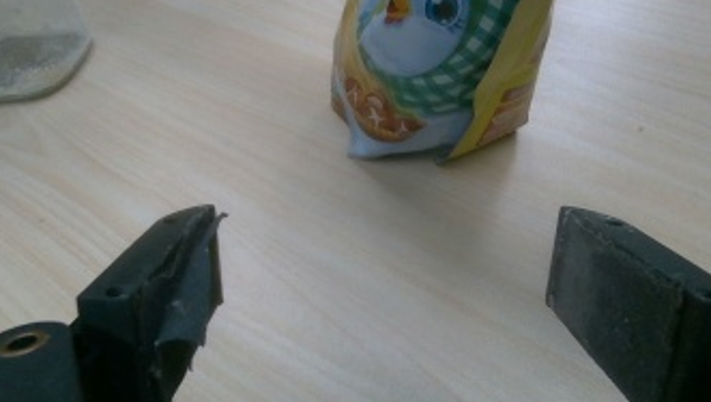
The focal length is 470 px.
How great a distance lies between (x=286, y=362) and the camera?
0.151 metres

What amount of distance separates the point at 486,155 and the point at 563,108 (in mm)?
50

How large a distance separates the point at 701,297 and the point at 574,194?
134 millimetres

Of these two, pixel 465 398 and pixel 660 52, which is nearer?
pixel 465 398

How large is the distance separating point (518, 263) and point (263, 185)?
10.6cm

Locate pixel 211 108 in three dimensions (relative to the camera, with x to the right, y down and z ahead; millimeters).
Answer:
(-72, -46, 231)

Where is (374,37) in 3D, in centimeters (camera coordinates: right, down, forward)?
(0.7, -5.8, 16.5)

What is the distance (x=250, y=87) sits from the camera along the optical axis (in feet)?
0.792

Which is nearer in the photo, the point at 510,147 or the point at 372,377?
the point at 372,377

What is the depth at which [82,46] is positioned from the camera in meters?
0.259

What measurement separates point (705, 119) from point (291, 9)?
0.228 meters

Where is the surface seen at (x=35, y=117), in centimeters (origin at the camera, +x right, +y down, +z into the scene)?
(-16.5, -4.3, 23.4)

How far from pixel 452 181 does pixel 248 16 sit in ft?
0.581

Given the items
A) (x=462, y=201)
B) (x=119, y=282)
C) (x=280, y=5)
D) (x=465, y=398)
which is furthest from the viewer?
(x=280, y=5)

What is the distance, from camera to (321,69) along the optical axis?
249 millimetres

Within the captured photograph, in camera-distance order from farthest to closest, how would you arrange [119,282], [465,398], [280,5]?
[280,5] > [465,398] > [119,282]

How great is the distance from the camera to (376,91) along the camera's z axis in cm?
18.2

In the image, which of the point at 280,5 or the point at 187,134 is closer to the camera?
the point at 187,134

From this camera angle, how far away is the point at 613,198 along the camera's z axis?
0.627ft

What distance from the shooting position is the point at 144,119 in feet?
0.747

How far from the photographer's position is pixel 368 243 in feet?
0.586

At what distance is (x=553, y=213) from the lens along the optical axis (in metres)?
0.187

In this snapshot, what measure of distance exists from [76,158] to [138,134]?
0.029 meters
